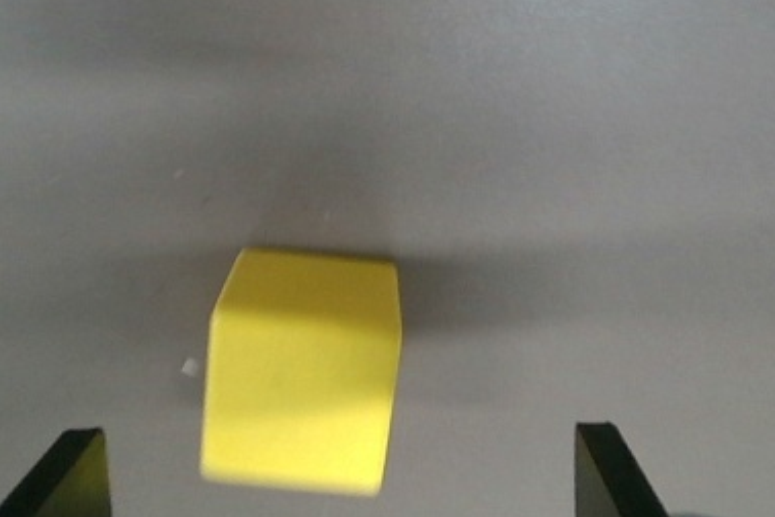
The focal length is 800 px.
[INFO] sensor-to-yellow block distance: 21.0 cm.
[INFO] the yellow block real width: 5.0 cm.
